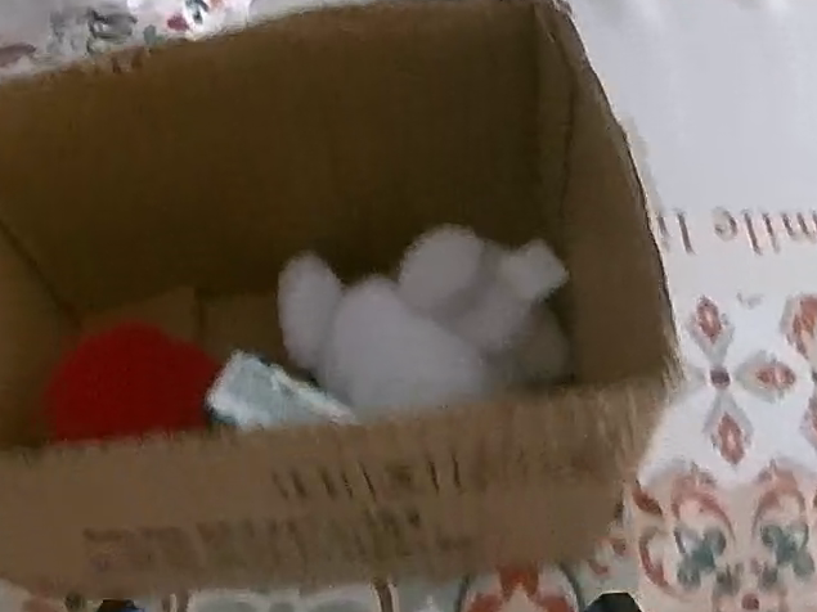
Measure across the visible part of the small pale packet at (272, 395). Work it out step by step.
Real span ~ 4.3 cm
Edge pixels: (211, 385), (349, 408)
Span in pixels = sqrt((349 - 211)**2 + (408 - 385)**2) = 140 px
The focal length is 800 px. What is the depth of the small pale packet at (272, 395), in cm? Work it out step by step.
Depth = focal length * real span / span in pixels = 800 * 4.3 / 140 = 24.6 cm
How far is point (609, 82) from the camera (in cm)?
40.5
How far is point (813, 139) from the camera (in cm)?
36.8
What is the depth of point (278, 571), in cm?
27.1
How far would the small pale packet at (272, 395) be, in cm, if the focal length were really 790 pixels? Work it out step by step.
Depth = focal length * real span / span in pixels = 790 * 4.3 / 140 = 24.3 cm
